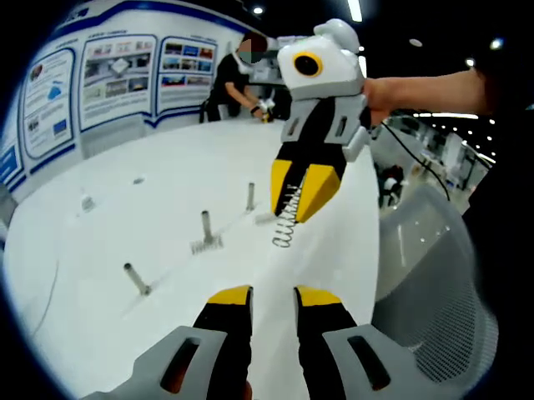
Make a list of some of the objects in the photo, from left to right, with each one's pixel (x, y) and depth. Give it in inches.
metal peg: [143, 287], 6.4 in
metal peg: [209, 237], 10.4 in
metal peg: [249, 207], 13.9 in

